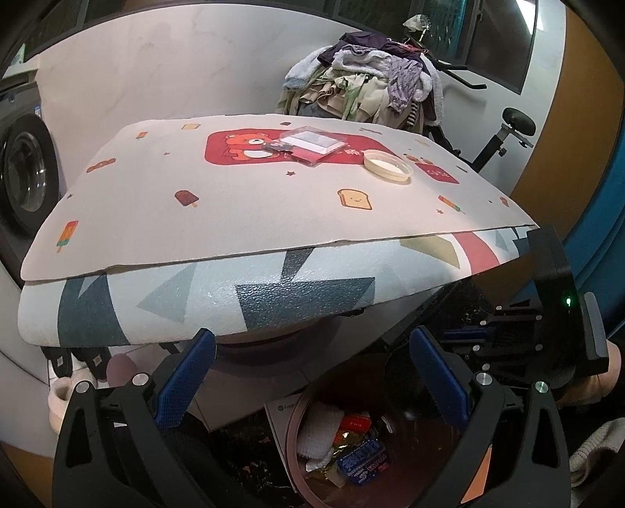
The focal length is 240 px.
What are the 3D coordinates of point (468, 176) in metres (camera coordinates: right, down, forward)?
(0.419, -0.223, 0.512)

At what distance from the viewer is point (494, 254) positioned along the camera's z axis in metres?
0.287

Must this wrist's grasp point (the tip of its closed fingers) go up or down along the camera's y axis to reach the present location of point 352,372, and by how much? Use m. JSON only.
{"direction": "down", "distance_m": 0.136}

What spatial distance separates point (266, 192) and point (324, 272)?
5.03 inches

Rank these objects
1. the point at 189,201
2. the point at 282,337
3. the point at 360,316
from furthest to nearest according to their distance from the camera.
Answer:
the point at 360,316, the point at 282,337, the point at 189,201

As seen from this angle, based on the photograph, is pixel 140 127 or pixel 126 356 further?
pixel 126 356

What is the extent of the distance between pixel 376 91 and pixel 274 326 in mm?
1007

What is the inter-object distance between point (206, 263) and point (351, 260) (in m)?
0.129

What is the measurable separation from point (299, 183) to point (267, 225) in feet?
0.312

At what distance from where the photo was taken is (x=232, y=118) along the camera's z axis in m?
0.495

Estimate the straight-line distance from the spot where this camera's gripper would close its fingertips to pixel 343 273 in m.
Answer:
0.087

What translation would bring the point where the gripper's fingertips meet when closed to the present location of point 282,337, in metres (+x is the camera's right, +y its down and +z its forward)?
(-0.067, 0.150, 0.420)

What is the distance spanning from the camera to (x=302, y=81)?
918 millimetres

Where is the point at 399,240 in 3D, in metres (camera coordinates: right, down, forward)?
(0.097, -0.021, 0.252)

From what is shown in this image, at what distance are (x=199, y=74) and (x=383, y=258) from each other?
118.7cm

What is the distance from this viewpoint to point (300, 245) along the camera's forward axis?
8.64 inches

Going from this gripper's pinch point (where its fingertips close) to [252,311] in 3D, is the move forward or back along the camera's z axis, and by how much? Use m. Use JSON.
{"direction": "forward", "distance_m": 0.043}

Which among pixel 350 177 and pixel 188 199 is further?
pixel 350 177

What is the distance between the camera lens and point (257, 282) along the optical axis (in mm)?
186

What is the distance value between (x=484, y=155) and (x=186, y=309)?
1.414 m

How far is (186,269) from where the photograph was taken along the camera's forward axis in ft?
0.589

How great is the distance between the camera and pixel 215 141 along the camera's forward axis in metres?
0.370

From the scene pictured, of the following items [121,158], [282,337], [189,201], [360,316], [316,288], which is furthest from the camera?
[360,316]

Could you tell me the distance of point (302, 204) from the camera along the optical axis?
0.265m

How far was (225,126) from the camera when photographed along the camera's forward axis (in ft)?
1.453

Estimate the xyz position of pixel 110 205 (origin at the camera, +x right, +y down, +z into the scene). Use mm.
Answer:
(-245, -67, 212)
